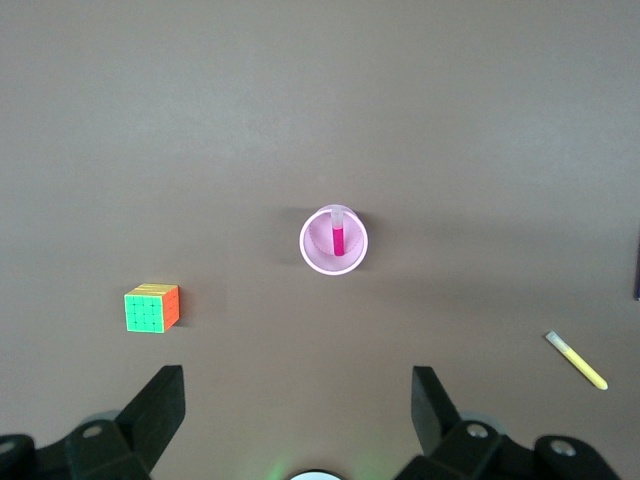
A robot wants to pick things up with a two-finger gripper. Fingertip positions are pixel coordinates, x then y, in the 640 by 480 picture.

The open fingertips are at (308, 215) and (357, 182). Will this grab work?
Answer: No

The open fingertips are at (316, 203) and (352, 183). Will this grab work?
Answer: No

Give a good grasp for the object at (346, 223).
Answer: [[321, 239], [373, 212]]

